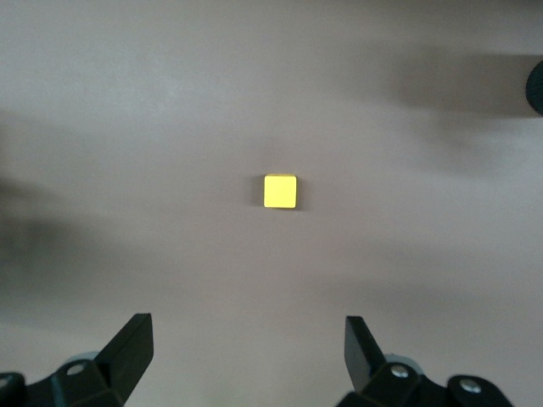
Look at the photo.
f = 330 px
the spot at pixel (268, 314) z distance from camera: 60 cm.
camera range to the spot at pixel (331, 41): 52 cm.
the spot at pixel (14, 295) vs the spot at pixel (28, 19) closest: The spot at pixel (28, 19).
